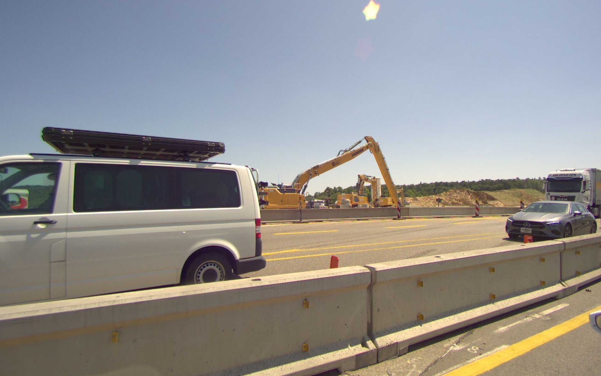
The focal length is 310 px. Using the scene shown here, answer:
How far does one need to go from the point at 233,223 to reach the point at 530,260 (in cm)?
438

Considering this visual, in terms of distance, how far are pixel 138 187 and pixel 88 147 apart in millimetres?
916

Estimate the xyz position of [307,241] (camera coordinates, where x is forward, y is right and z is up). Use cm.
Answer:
(993, 22, -163)

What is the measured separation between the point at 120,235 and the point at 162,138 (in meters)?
1.32

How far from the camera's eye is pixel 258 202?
487 cm

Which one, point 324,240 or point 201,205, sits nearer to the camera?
point 201,205

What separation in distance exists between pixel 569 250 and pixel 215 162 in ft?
19.6

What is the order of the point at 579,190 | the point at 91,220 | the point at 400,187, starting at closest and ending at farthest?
the point at 91,220
the point at 579,190
the point at 400,187

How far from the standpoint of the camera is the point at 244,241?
15.4ft

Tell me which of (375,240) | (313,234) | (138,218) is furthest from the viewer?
(313,234)

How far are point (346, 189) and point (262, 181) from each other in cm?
4455

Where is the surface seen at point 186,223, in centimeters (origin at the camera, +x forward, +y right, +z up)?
(424, -155, -47)

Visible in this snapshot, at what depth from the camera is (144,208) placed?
4.00m

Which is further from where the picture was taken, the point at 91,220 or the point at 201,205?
the point at 201,205

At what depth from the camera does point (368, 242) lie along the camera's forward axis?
31.8 ft

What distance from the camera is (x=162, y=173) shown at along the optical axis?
430 centimetres

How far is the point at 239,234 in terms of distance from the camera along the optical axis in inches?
182

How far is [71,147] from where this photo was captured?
438 cm

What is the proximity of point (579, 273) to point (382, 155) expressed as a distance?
2656 centimetres

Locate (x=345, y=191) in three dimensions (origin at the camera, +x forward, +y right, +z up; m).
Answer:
(46.00, 6.73, -0.52)

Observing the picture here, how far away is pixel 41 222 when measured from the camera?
3.45 meters

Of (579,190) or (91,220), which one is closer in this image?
(91,220)

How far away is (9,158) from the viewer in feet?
11.6
